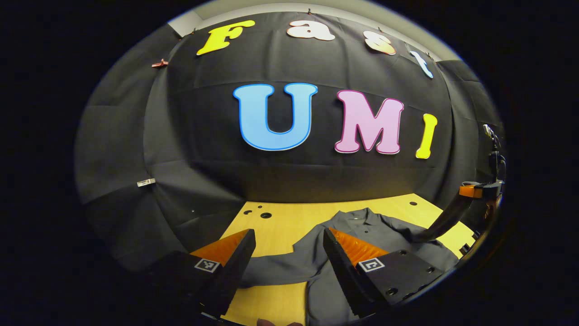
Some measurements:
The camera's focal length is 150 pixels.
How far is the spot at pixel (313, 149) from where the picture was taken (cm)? about 20.3 centimeters
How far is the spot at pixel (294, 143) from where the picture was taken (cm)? about 19.5 centimeters
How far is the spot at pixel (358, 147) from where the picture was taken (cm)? about 20.1 centimeters
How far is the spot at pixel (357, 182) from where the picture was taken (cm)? about 23.5 centimeters
